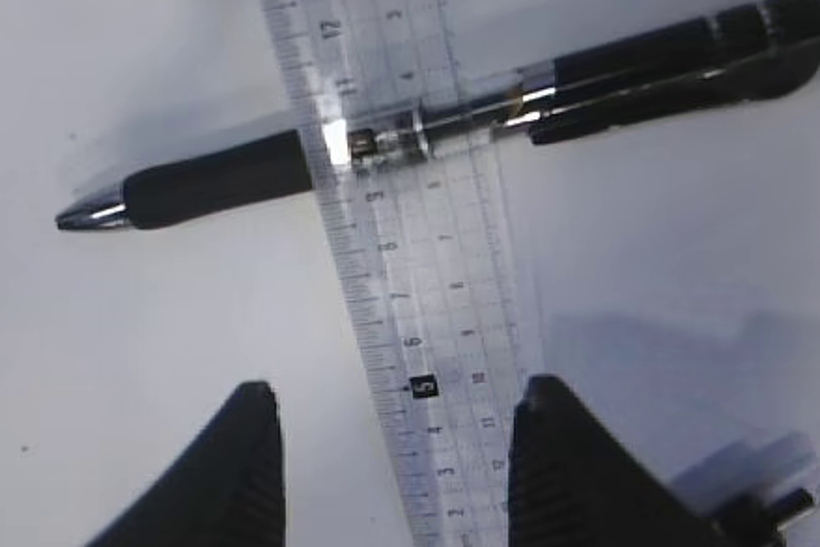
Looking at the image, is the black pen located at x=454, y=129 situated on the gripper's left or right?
right
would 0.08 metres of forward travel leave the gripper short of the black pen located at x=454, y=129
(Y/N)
N
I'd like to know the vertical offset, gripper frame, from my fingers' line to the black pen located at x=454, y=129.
0.021 metres up
